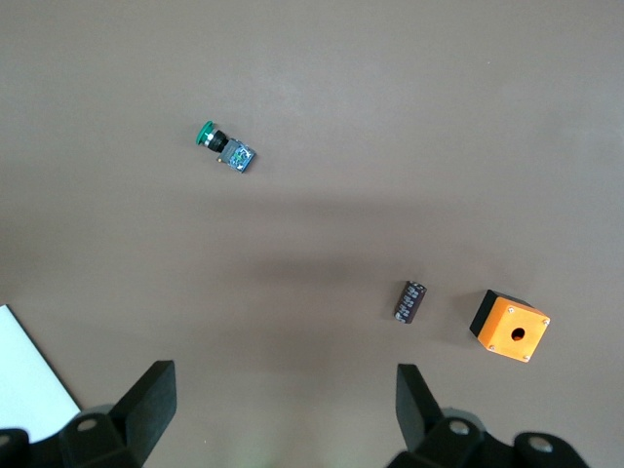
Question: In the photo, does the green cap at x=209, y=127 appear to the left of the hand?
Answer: Yes

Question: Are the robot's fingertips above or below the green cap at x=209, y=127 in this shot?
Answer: Below

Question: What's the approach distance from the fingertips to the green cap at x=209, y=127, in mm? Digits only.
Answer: 372

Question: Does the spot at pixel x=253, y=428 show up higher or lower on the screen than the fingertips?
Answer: Lower

